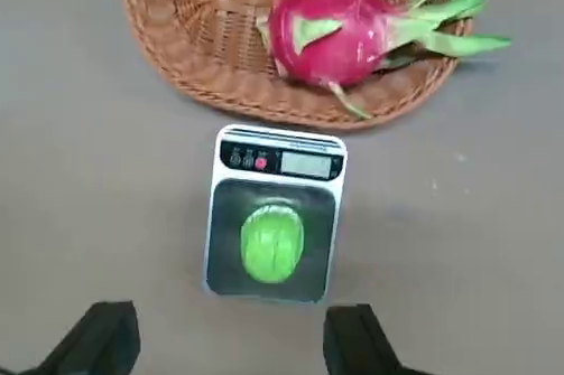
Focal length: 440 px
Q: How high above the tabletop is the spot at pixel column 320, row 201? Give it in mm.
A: Its height is 23 millimeters.
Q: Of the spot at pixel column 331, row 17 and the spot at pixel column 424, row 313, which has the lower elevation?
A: The spot at pixel column 424, row 313 is lower.
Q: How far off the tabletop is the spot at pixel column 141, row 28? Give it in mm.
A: It's 62 millimeters up.
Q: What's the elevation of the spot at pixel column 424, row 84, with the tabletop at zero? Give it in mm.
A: It's 61 millimeters up.
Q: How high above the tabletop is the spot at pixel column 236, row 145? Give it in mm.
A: It's 18 millimeters up.
